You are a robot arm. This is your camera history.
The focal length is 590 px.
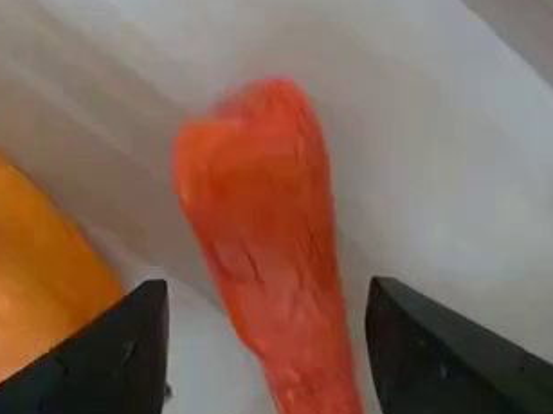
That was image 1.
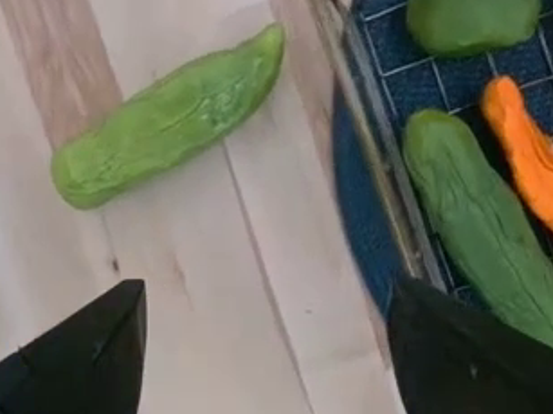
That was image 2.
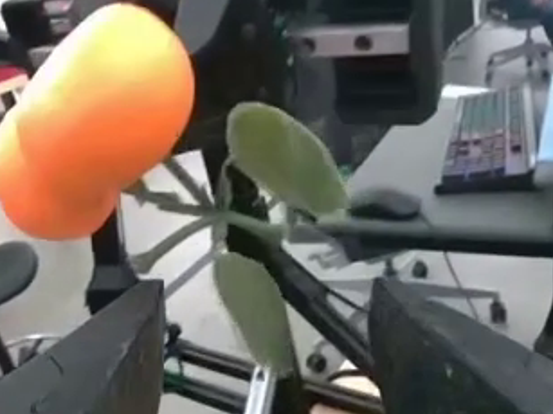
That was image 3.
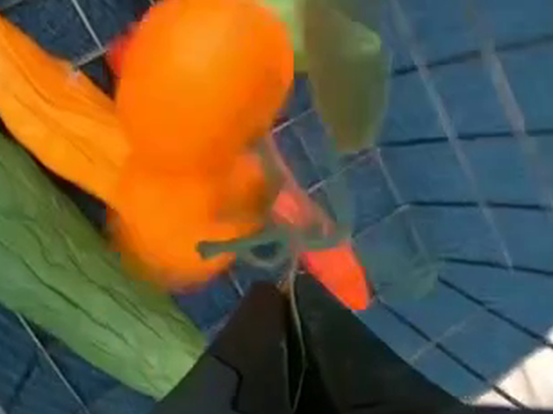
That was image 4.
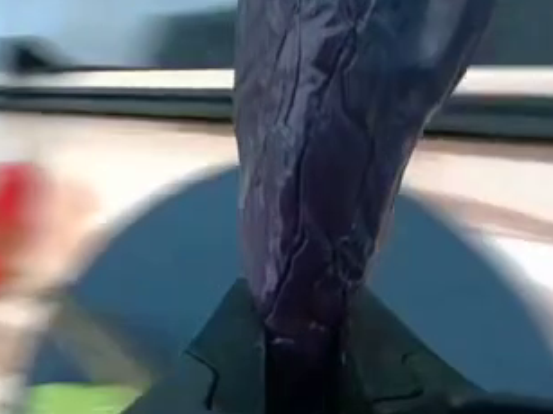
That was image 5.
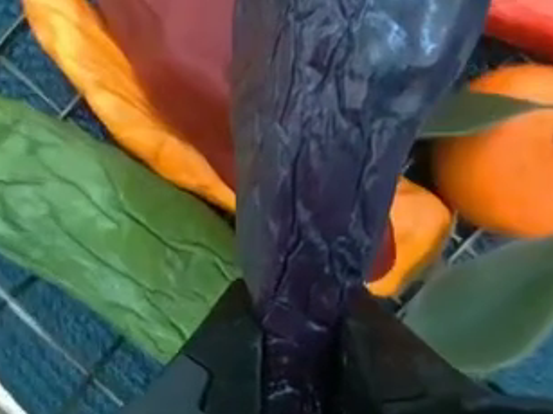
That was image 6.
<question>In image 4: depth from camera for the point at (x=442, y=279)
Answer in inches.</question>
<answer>Measured from the camera, the point at (x=442, y=279) is 11.0 inches away.</answer>
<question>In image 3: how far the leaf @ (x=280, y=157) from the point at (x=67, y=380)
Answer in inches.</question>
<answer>The leaf @ (x=280, y=157) and the point at (x=67, y=380) are 5.1 inches apart.</answer>
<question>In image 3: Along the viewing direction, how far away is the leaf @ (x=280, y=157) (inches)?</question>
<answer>By my estimate, the leaf @ (x=280, y=157) is 7.3 inches from the camera.</answer>
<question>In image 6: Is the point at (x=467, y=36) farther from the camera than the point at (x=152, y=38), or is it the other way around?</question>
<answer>Comparing the point at (x=467, y=36) with the point at (x=152, y=38), the object at greater depth is the point at (x=152, y=38).</answer>
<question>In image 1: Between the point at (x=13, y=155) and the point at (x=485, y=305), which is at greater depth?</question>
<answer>Ranking the point at (x=13, y=155) and the point at (x=485, y=305) by depth, the farther comes out as the point at (x=485, y=305).</answer>
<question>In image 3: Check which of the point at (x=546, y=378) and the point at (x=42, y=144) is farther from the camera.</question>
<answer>Measured from the camera, the farther of the point at (x=546, y=378) and the point at (x=42, y=144) is the point at (x=42, y=144).</answer>
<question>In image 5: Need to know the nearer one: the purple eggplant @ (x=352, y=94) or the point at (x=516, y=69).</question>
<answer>Out of the purple eggplant @ (x=352, y=94) and the point at (x=516, y=69), closest to the camera is the purple eggplant @ (x=352, y=94).</answer>
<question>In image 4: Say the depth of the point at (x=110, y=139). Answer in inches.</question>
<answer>The point at (x=110, y=139) appears at a camera distance of 7.3 inches.</answer>
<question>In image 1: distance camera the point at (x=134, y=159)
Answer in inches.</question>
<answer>The distance between the lens and the point at (x=134, y=159) is 5.3 inches.</answer>
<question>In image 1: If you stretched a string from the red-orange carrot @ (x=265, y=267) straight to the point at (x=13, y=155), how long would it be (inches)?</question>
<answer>The distance from the red-orange carrot @ (x=265, y=267) to the point at (x=13, y=155) is 2.6 inches.</answer>
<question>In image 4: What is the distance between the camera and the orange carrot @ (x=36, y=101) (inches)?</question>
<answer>The orange carrot @ (x=36, y=101) sits 7.0 inches from the camera.</answer>
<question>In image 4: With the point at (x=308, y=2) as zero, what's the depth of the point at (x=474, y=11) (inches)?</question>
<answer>The difference in camera distance, the point at (x=474, y=11) minus the point at (x=308, y=2), is 2.4 inches.</answer>
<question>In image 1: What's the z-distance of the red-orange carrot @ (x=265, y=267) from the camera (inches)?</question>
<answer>The z-distance from the camera to the red-orange carrot @ (x=265, y=267) is 4.8 inches.</answer>
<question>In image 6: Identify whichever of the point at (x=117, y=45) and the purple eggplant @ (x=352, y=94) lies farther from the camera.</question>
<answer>Comparing how far the point at (x=117, y=45) and the purple eggplant @ (x=352, y=94) are from the camera, the farther is the point at (x=117, y=45).</answer>
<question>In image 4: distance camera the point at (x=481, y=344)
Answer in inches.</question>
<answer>Along the camera's viewing axis, the point at (x=481, y=344) is 11.6 inches out.</answer>
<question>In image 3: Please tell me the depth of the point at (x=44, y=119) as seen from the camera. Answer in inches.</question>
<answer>The point at (x=44, y=119) sits 5.4 inches from the camera.</answer>
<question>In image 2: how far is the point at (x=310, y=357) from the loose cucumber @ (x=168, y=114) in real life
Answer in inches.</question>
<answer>As the crow flies, the loose cucumber @ (x=168, y=114) to the point at (x=310, y=357) is 5.9 inches.</answer>
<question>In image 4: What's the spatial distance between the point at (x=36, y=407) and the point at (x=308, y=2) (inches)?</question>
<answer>The direct distance between the point at (x=36, y=407) and the point at (x=308, y=2) works out to 7.2 inches.</answer>
